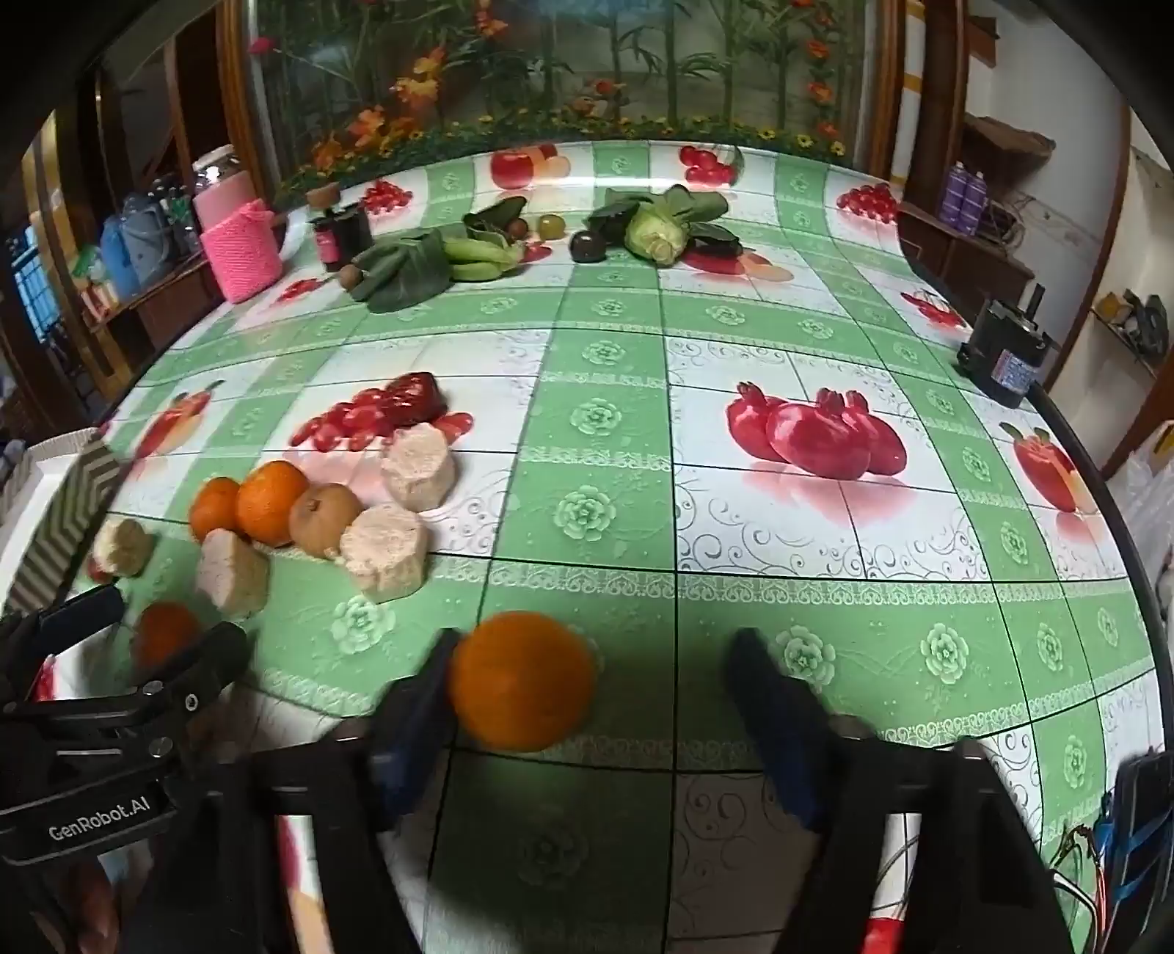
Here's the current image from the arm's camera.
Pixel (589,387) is 0 cm above the table.
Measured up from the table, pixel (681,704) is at 0 cm.
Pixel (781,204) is 3 cm above the table.
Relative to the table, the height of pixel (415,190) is 4 cm.
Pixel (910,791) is 5 cm above the table.
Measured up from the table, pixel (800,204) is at 3 cm.
